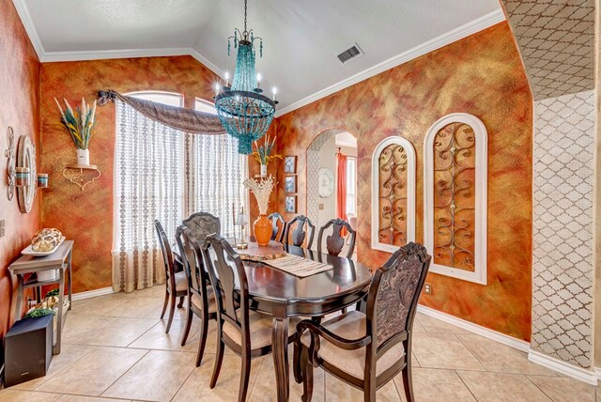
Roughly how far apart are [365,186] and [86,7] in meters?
3.66

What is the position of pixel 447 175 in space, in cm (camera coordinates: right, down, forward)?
(156, -27, 280)

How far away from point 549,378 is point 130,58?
18.7 ft

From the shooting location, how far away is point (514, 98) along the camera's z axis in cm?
235

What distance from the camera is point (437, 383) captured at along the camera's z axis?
1.92m

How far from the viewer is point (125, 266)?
367 centimetres

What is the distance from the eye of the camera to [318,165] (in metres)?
4.85

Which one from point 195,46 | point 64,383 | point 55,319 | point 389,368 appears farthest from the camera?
point 195,46

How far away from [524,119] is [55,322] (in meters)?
4.54

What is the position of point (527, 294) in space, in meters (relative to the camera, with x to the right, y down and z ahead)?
(1.99, 0.82, 2.30)

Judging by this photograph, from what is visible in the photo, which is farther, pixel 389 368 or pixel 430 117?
pixel 430 117

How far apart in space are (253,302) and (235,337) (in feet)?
0.96

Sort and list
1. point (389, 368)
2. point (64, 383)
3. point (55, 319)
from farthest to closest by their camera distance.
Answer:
1. point (55, 319)
2. point (64, 383)
3. point (389, 368)

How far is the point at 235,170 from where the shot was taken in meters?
4.68

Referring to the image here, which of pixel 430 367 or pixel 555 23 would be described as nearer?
pixel 555 23

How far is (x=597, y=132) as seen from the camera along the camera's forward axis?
1923mm

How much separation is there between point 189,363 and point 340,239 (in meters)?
1.71

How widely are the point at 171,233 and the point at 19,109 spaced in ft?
7.20

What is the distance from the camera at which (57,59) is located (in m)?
3.22

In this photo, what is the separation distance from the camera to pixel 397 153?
3.26 m

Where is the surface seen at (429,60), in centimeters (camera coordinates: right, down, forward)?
(143, -155, 291)

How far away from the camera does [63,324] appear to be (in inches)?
108
